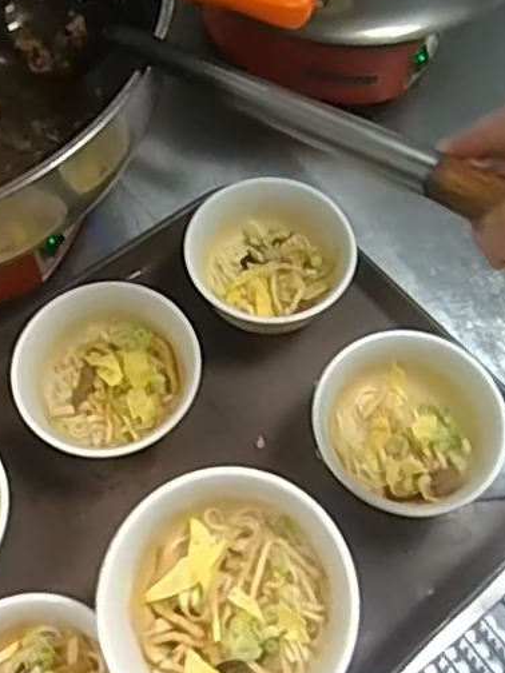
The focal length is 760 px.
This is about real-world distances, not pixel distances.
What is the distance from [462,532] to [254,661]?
229 millimetres

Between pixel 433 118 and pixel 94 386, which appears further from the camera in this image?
pixel 433 118

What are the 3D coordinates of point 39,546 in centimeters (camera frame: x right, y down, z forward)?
(-15.1, 14.7, 55.0)

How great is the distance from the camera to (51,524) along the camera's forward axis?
555 mm

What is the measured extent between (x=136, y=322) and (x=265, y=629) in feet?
0.81

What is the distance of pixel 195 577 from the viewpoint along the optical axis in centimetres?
43.4

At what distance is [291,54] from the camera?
725 millimetres

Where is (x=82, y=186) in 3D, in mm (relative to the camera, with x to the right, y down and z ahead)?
(-125, -111, 552)

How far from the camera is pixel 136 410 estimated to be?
0.56 m

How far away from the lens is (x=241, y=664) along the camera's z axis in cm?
42.1

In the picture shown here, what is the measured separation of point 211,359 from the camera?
2.025ft

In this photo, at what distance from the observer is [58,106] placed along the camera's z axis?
21.33 inches

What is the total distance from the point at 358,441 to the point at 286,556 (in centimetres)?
14.8

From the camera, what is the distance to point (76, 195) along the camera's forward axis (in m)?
0.55

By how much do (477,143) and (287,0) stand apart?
242 mm

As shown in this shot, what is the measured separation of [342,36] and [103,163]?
0.792 ft

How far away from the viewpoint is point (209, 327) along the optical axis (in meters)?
0.62

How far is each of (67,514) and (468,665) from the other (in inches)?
40.09

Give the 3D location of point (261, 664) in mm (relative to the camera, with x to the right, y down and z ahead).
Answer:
(4, 174, 422)
